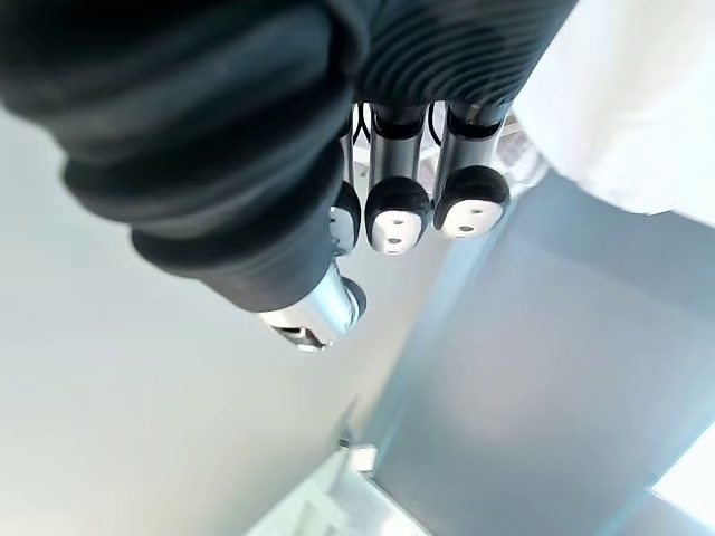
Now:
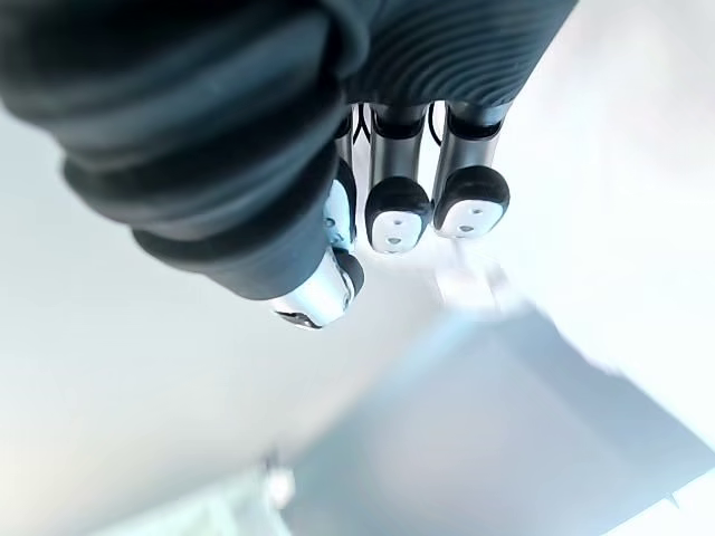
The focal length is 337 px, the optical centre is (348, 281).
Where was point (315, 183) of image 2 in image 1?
on the gripper
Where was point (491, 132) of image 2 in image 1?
on the gripper
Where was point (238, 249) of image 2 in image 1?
on the gripper
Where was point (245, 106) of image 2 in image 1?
on the gripper
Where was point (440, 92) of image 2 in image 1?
on the gripper
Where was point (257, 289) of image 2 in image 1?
on the gripper
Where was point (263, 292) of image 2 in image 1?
on the gripper
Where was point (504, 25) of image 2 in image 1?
on the gripper
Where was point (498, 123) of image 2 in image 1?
on the gripper
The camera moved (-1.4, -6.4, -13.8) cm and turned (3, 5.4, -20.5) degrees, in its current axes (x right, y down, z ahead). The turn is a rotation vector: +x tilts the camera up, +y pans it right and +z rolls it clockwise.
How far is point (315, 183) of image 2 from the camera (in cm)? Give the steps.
Match in image 1: it moves with the camera, so can't triangulate
Depth ≈ 6.0 cm
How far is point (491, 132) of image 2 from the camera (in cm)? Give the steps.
Match in image 1: it moves with the camera, so can't triangulate
Depth ≈ 11.3 cm
